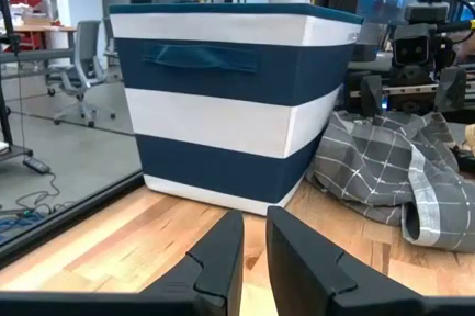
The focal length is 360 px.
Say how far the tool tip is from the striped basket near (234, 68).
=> I'd put it at 31.5 centimetres.
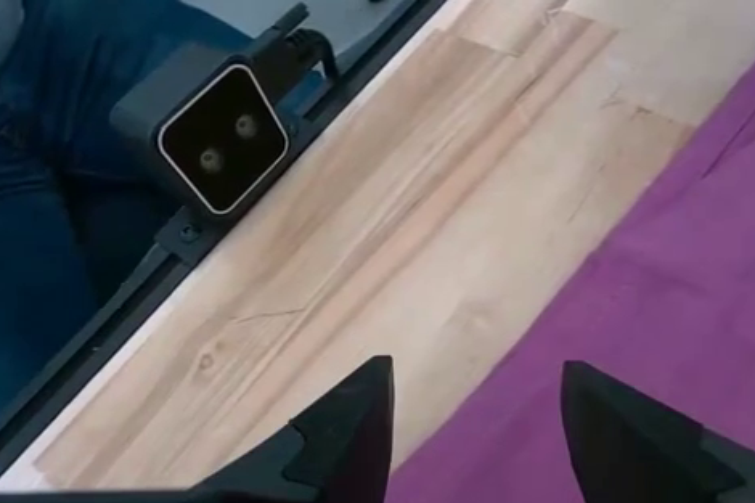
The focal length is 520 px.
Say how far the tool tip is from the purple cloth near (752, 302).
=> I'd put it at 10.7 centimetres.
